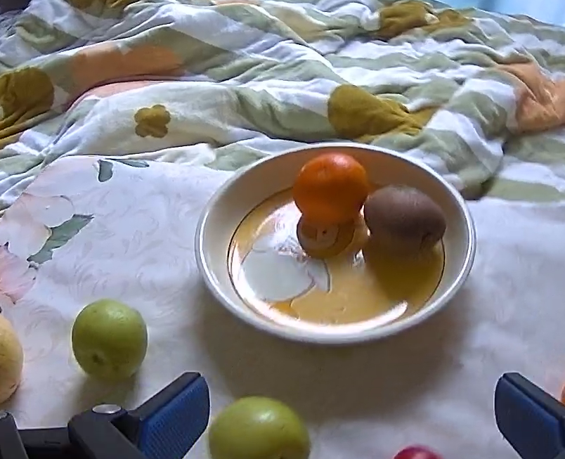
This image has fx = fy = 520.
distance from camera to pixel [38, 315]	14.5 in
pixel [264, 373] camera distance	12.5 in
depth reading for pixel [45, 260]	16.2 in
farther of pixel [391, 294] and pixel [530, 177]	pixel [530, 177]
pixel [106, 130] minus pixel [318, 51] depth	-8.0 in
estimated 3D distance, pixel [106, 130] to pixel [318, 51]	18.1 in
